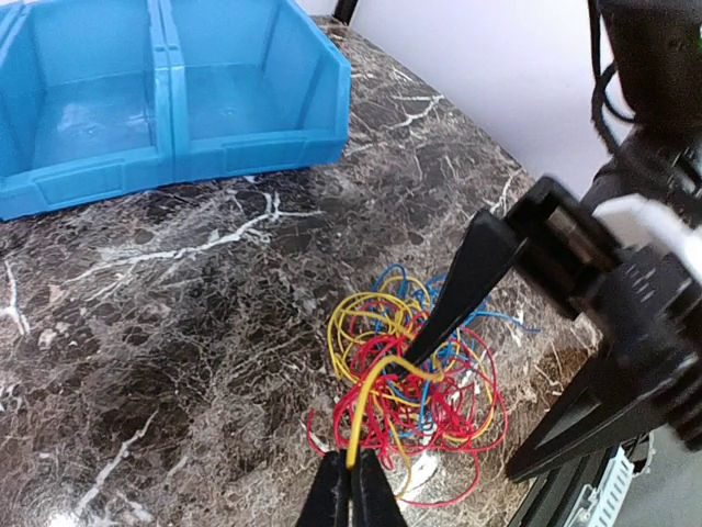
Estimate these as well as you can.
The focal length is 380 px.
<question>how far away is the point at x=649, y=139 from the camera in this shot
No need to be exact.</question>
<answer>122 millimetres</answer>
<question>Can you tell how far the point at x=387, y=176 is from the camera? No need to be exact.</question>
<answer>399 millimetres</answer>
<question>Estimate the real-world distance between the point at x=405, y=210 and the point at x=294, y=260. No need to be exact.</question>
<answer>137 millimetres</answer>
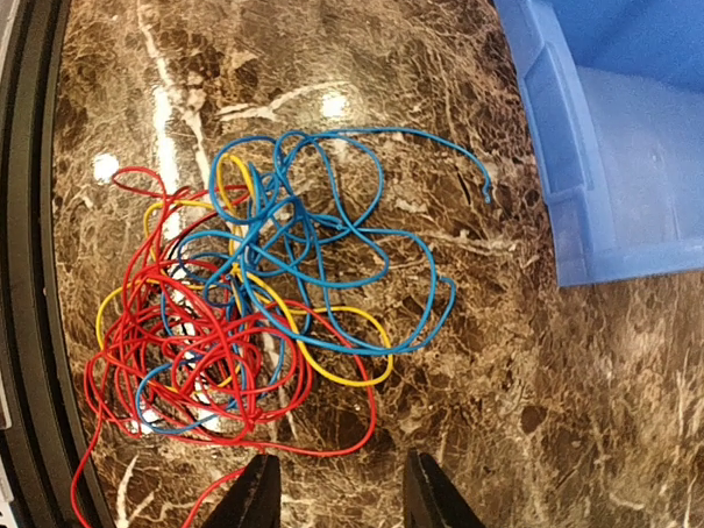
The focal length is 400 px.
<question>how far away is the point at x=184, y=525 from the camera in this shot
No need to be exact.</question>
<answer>167 millimetres</answer>
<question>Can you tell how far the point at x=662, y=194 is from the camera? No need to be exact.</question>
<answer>206 millimetres</answer>
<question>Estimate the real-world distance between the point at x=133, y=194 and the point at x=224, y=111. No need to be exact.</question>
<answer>66 millimetres</answer>
